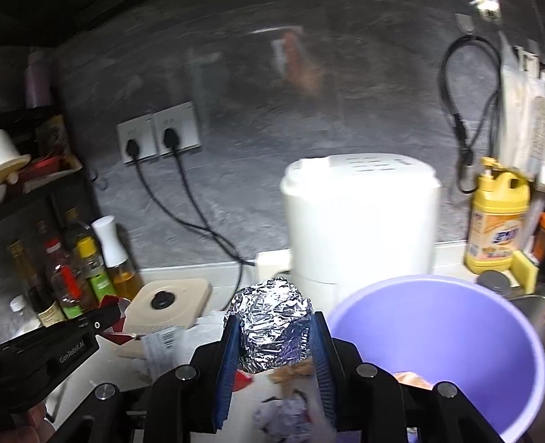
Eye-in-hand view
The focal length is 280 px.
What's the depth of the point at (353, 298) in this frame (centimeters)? 23.5 cm.
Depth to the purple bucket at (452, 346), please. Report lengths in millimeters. 226 mm.
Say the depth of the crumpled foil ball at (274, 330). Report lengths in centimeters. 11.4 cm.
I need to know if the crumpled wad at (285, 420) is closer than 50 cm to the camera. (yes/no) Yes.
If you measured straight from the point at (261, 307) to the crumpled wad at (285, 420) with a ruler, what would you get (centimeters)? 19.1 cm.
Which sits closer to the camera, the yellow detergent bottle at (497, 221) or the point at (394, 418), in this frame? The point at (394, 418).
